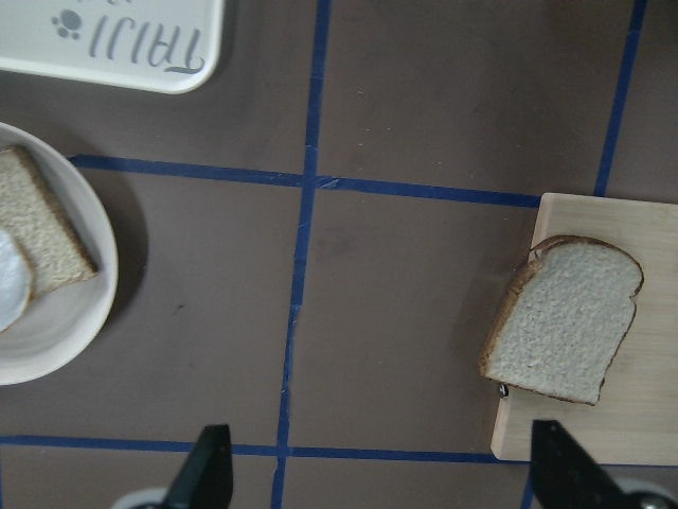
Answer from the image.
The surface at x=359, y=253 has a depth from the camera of 399 millimeters.
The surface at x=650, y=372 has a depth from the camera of 430 millimeters.
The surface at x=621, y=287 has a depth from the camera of 393 millimeters.
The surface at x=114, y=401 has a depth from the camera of 415 millimeters.
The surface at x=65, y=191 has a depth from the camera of 367 millimeters.
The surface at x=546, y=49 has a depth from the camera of 372 millimeters.
